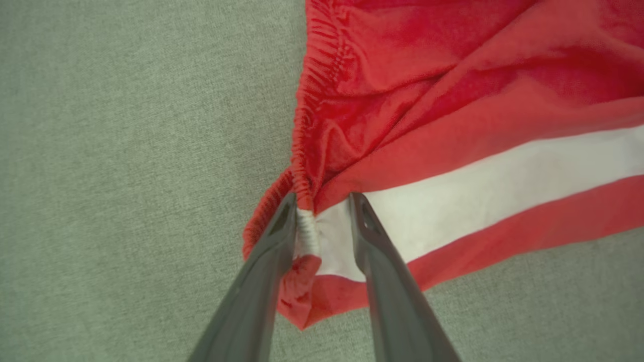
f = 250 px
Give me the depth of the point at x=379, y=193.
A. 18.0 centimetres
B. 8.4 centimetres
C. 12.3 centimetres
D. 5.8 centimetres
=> C. 12.3 centimetres
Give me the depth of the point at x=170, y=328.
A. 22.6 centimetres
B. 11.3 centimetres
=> B. 11.3 centimetres
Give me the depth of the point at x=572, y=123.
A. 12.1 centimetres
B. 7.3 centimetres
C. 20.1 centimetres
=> A. 12.1 centimetres
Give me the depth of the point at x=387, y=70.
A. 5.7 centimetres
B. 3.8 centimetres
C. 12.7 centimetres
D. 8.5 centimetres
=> C. 12.7 centimetres
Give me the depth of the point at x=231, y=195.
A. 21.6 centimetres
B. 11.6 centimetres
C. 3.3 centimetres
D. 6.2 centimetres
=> B. 11.6 centimetres
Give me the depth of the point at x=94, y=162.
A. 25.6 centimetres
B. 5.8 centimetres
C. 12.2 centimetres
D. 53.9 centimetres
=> C. 12.2 centimetres
